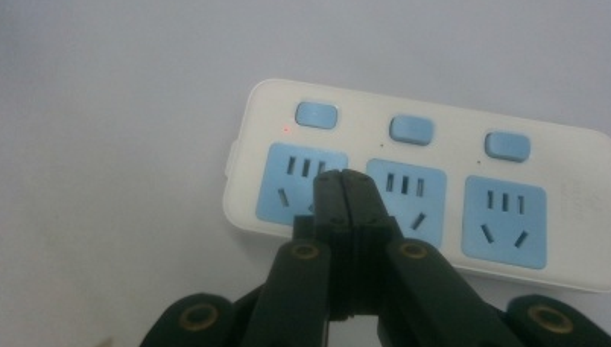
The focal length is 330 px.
depth from camera for the point at column 186, row 212
Use m.
Answer: The point at column 186, row 212 sits about 0.167 meters away.
The white power strip at pixel column 421, row 181 is how far from the camera? Use m.
Answer: 0.139 meters, roughly.
Tell me how far into the scene the point at column 344, row 52 sits, measured from the camera. Use m.
Answer: 0.189 meters or so.
How far is the point at column 111, row 321 from where the picture was taken? Use m.
Answer: I'd estimate 0.154 meters.
